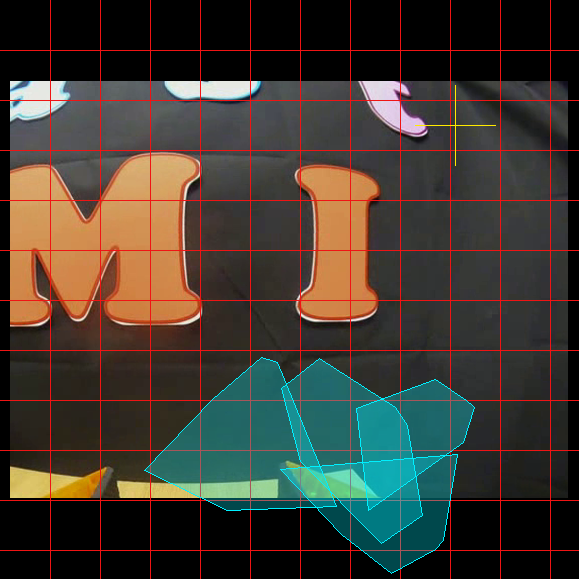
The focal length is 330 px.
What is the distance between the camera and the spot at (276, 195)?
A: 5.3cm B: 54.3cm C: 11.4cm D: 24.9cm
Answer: B
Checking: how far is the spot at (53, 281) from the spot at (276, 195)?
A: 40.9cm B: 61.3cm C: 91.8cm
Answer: A
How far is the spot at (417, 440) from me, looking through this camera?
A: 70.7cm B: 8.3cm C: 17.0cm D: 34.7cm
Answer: A
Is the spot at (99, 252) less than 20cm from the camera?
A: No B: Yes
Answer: A
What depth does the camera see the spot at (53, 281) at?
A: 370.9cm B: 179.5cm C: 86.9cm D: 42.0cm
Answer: D
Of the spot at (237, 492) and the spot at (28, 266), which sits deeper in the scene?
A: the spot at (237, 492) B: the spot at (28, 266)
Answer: A
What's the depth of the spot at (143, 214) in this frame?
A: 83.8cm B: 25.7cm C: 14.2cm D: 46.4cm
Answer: D
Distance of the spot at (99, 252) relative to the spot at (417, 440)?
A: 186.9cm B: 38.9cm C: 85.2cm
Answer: C
